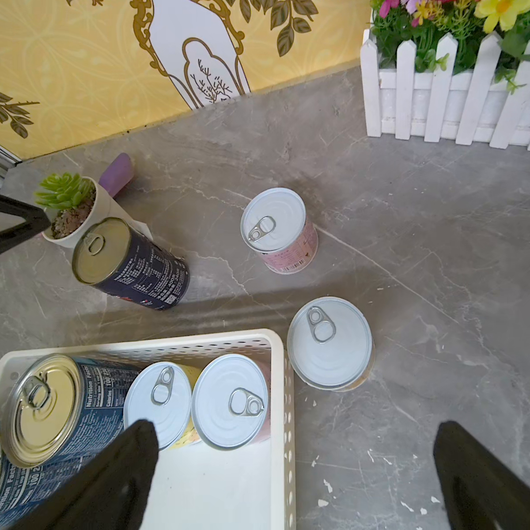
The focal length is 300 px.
Estimate the left/right move needed to align the gripper with the white perforated basket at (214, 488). Report lengths in centimetres. Should be 7.7 centimeters to the left.
Estimate the left/right move needed to align the gripper with the pink can at (276, 227). Report lengths in centimetres. Should be 1.6 centimeters to the left.
Estimate the left/right move needed to align the gripper with the pull-tab can at (232, 387). Report lengths in centimetres. Should be 5.3 centimeters to the left.
Estimate the left/right move needed to align the gripper with the dark-labelled can at (120, 263). Report lengths in centimetres. Should be 17.6 centimeters to the left.
From the fingertips, how far forward (along the gripper axis) is the white perforated basket? Report lengths in centimetres. Roughly 11.4 centimeters.
